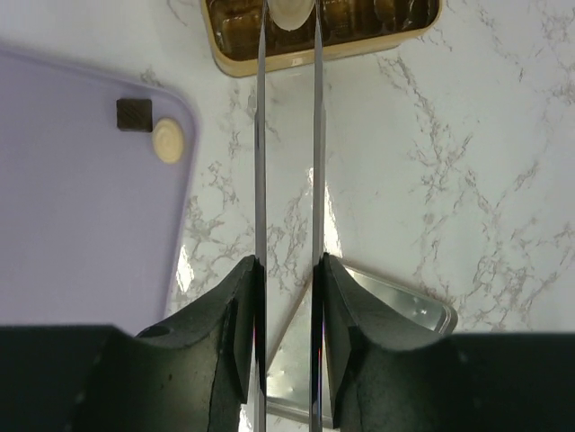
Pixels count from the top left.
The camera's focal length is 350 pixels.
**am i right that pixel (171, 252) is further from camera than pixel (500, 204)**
nope

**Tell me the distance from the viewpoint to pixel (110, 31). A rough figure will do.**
284 mm

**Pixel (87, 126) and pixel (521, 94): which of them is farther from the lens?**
pixel (521, 94)

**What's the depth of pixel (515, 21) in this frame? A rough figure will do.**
346 mm

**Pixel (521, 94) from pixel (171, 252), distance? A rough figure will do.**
390 mm

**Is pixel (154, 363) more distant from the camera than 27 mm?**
yep

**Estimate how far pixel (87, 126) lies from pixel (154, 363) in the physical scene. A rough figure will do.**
309 mm

